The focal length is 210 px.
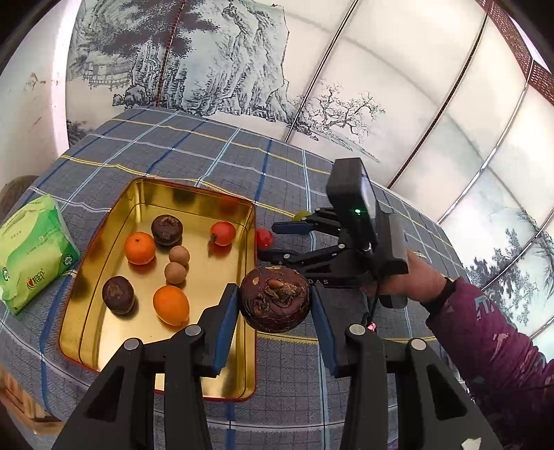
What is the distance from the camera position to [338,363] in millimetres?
62

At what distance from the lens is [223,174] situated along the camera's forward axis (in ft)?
1.276

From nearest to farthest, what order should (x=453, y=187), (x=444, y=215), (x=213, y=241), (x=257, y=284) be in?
(x=257, y=284) → (x=213, y=241) → (x=453, y=187) → (x=444, y=215)

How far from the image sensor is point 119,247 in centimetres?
21.4

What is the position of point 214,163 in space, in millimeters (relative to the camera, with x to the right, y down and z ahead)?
(-124, -147, 407)

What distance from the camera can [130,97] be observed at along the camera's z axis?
507 millimetres

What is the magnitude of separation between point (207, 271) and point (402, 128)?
0.837 m

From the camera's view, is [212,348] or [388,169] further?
[388,169]

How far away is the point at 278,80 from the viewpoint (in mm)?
564

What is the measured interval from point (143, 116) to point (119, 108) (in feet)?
0.814

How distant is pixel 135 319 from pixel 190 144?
0.389 metres

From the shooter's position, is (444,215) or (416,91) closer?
(416,91)

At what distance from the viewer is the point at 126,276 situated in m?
0.198

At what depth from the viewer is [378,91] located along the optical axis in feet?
1.848

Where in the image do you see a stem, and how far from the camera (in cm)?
(214, 237), 26.0 cm

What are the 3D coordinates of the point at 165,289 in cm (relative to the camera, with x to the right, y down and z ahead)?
(-10.5, 5.1, 18.0)

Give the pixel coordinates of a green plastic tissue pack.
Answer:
[33, 251]

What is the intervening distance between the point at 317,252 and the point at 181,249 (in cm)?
15.3

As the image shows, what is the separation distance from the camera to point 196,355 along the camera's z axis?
2.55 inches
